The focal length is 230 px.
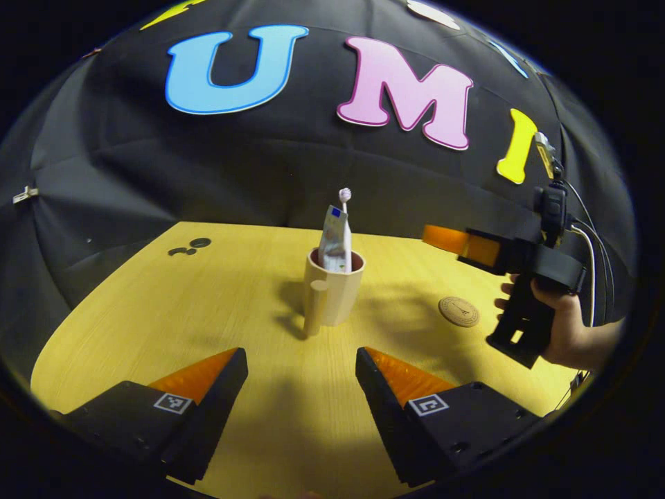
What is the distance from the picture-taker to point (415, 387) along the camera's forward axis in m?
0.089

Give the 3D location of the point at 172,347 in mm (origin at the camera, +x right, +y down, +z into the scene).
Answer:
(-190, 136, 192)

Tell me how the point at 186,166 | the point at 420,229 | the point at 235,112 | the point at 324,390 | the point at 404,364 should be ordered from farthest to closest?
the point at 420,229 > the point at 186,166 > the point at 235,112 > the point at 324,390 > the point at 404,364

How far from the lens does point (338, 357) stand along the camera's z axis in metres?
0.240

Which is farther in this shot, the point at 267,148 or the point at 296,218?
the point at 296,218

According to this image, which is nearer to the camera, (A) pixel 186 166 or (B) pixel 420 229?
(A) pixel 186 166

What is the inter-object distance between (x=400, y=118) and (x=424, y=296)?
0.427 meters

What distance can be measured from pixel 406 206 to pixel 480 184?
0.840 ft

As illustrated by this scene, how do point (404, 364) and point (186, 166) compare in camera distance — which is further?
point (186, 166)

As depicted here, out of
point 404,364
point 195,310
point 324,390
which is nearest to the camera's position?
point 404,364

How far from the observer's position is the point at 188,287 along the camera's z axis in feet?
0.971

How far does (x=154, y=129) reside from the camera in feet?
1.043

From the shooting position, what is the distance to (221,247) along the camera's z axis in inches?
16.85

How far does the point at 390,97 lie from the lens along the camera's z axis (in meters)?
0.366

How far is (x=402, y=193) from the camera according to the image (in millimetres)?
525

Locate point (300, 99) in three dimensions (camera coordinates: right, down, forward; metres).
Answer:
(-0.053, -0.353, 0.357)

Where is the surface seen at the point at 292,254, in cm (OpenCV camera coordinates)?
(-8.2, 1.0, 45.4)

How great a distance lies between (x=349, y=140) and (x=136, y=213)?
0.583m

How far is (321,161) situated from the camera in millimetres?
457

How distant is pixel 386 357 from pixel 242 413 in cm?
15.8

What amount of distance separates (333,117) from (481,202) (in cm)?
49.9

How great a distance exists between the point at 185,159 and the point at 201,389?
0.534 m

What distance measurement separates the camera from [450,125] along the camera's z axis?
40.0cm
